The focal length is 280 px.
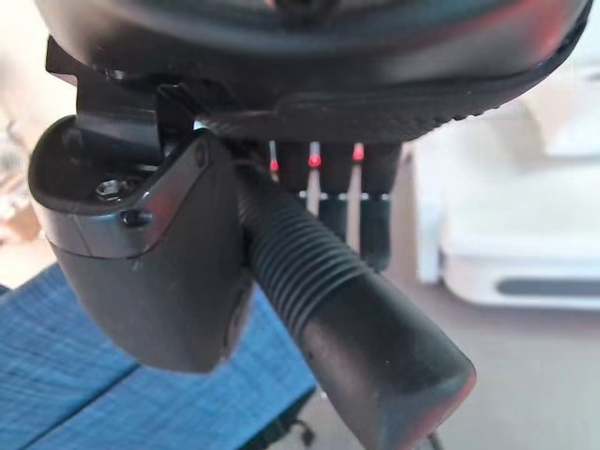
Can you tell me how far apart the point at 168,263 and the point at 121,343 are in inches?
1.13

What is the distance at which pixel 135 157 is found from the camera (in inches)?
2.25

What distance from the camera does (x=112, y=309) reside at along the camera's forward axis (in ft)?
0.213

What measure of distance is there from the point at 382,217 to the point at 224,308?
0.078 meters

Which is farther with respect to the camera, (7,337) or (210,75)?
(7,337)

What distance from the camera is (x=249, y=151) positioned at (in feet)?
0.313

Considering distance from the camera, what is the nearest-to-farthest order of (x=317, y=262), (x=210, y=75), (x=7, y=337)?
1. (x=210, y=75)
2. (x=317, y=262)
3. (x=7, y=337)

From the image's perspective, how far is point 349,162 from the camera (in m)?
0.111

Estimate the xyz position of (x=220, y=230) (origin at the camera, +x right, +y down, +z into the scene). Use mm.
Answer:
(-20, -1, 70)

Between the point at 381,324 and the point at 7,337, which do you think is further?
the point at 7,337

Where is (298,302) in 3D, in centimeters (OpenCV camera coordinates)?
(0.0, 1.7, 6.9)

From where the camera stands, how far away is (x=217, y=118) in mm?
66

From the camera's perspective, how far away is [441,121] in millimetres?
69

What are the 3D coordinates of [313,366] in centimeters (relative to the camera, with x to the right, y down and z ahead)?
(0.3, 3.0, 6.5)

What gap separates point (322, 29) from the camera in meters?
0.043

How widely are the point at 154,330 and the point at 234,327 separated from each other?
22 millimetres

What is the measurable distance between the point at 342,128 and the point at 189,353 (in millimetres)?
71

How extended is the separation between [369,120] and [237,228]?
0.043 meters

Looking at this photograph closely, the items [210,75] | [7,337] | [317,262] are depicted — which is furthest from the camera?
[7,337]

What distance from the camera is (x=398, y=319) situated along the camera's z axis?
0.063 m

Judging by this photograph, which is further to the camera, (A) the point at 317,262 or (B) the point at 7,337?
(B) the point at 7,337

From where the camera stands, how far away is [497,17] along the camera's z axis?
0.148 ft

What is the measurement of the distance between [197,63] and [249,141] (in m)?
0.044
